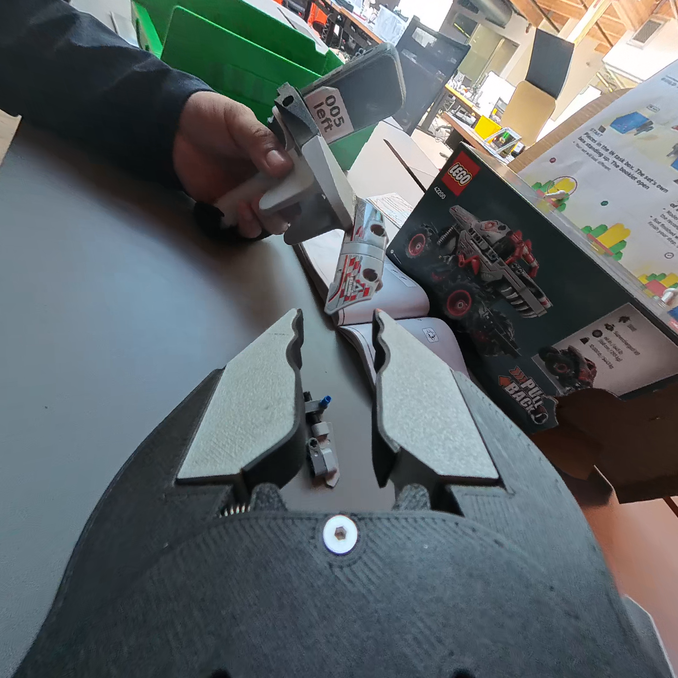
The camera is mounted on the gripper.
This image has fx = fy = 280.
**Question:** The spot at pixel [267, 33] — depth?
**Answer:** 0.443 m

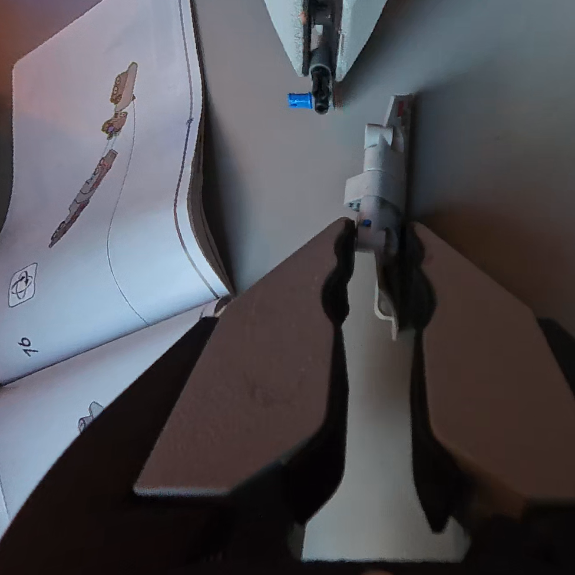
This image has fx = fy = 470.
**Question:** The spot at pixel [308, 424] — depth?
**Answer:** 0.075 m

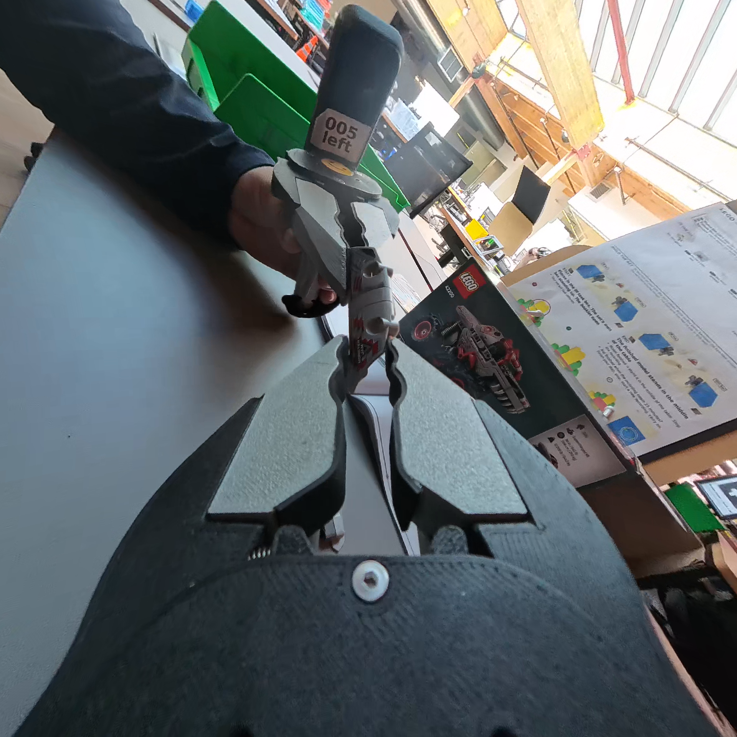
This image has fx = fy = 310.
**Question:** The spot at pixel [427, 98] — depth?
**Answer:** 4.905 m

